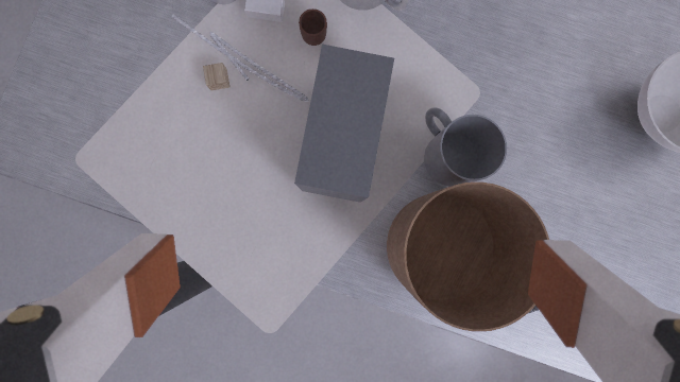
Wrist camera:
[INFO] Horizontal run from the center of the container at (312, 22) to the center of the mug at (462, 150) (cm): 23.4 centimetres
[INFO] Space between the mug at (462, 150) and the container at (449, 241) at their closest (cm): 0.8 centimetres
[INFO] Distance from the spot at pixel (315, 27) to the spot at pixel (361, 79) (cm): 15.2 centimetres
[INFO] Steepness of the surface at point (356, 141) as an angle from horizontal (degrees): 0°
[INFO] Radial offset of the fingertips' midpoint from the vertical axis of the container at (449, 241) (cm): 13.0 centimetres
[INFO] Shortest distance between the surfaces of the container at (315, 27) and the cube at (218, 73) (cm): 10.1 centimetres
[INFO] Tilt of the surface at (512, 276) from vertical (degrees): 1°
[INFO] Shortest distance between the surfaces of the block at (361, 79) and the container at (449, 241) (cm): 4.4 centimetres
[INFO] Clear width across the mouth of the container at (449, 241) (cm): 13.1 centimetres
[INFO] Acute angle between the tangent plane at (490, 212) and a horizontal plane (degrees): 89°
